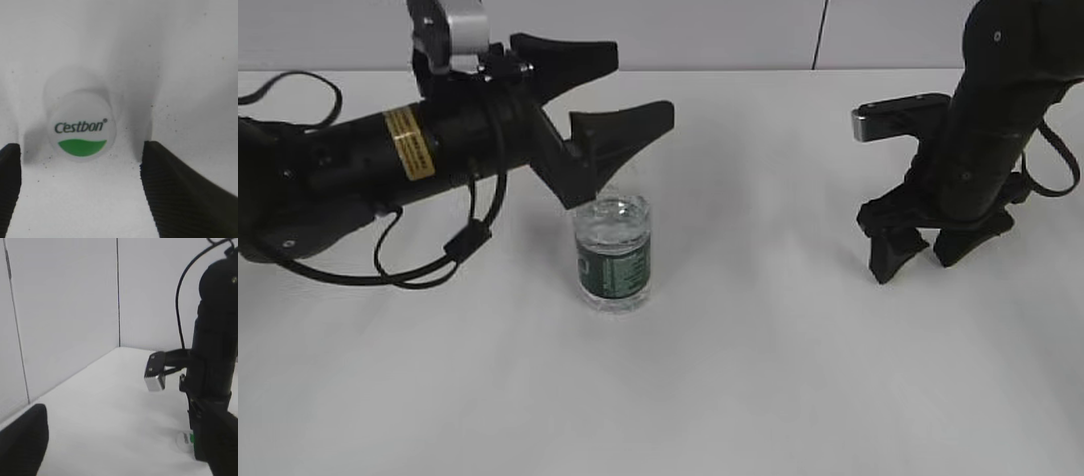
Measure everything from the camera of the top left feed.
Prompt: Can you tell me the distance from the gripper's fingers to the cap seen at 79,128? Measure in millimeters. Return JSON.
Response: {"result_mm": 29}

